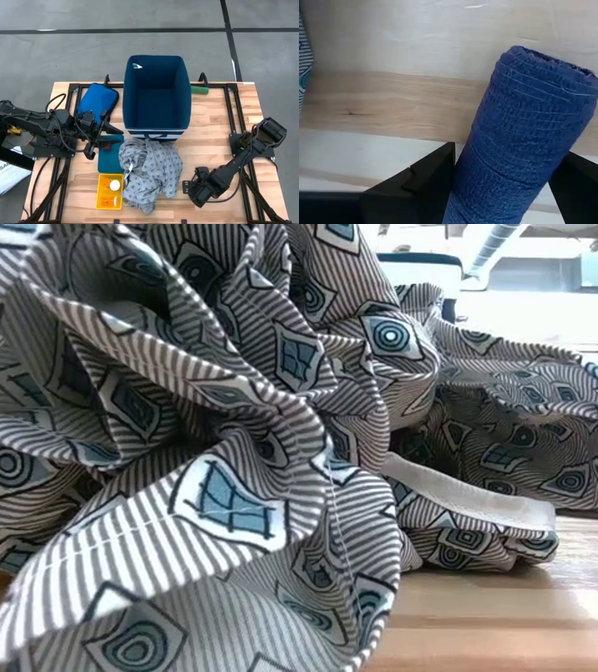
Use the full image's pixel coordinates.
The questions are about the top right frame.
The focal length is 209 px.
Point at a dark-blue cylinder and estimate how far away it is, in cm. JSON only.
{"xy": [524, 133], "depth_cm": 7.4}
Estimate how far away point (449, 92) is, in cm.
10.5
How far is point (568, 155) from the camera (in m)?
0.086
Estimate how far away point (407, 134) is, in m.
0.119
